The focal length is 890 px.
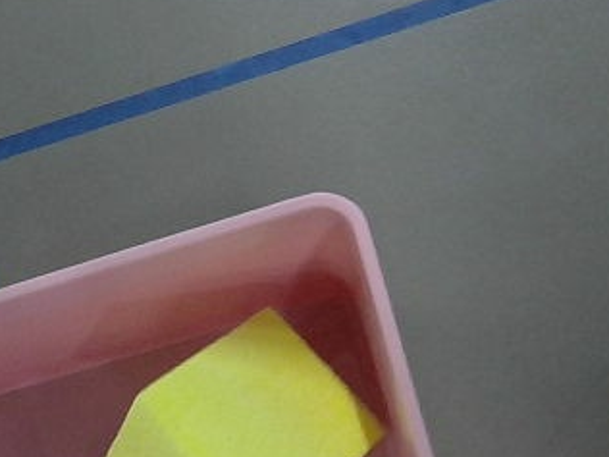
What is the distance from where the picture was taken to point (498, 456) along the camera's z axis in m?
0.342

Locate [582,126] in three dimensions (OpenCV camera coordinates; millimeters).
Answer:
(112, -41, 374)

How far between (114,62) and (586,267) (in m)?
0.221

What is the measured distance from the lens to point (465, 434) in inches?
13.60

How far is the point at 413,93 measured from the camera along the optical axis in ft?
1.262

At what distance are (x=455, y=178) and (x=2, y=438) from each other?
0.218 metres

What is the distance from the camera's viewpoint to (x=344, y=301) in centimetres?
35.9

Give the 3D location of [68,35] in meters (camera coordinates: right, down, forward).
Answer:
(-0.108, -0.088, 0.408)

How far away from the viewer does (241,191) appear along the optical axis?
1.249 feet

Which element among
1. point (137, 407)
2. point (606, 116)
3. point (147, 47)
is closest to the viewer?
point (137, 407)

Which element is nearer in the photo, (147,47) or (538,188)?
(538,188)

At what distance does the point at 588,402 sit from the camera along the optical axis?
1.132 ft

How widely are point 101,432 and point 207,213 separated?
0.337 ft

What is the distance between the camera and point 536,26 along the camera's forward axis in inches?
15.23

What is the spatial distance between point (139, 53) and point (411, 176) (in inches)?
5.29

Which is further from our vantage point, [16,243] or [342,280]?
[16,243]

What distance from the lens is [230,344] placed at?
0.960 ft

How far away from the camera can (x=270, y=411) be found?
0.284m

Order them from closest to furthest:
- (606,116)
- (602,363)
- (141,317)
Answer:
1. (141,317)
2. (602,363)
3. (606,116)

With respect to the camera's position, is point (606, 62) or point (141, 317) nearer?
point (141, 317)

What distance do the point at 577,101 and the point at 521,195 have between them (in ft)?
0.151

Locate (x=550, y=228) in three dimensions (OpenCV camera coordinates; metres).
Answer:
(0.098, 0.000, 0.364)

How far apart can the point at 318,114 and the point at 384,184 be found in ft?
0.138
